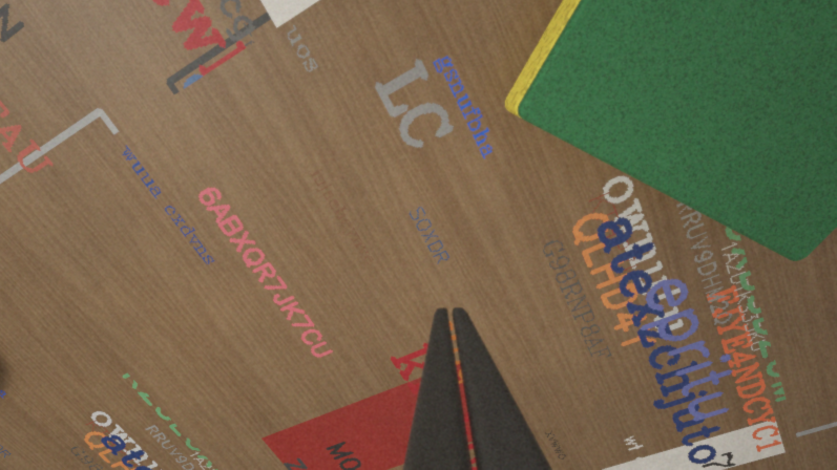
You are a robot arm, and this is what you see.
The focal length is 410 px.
Does the hand's line of travel pass the sponge at a distance of 0.04 meters or less?
[A] No
[B] Yes
=> [A]
Tool tip moves 0.04 meters along its heading. Still short of the sponge afterwards?
[A] No
[B] Yes
=> [B]
Should the hand be moved left or right to match up with the surface at <285, 191>?
[A] right
[B] left
=> [B]
how far is the surface at <679, 3> away from the gripper tips
[A] 0.169 meters
[B] 0.106 meters
[C] 0.067 meters
[D] 0.042 meters
=> [B]
How much left-right adjustment before the fingers are lined up with the surface at <404, 272>? (Unit: metres)
=> 0.008 meters left
